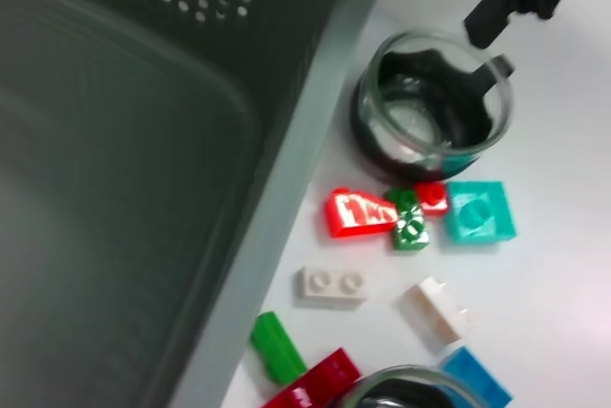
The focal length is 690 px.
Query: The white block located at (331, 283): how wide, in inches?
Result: Something like 0.6 inches.
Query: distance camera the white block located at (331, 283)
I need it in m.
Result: It's about 0.329 meters away.
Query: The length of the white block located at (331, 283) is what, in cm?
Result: About 3.1 centimeters.
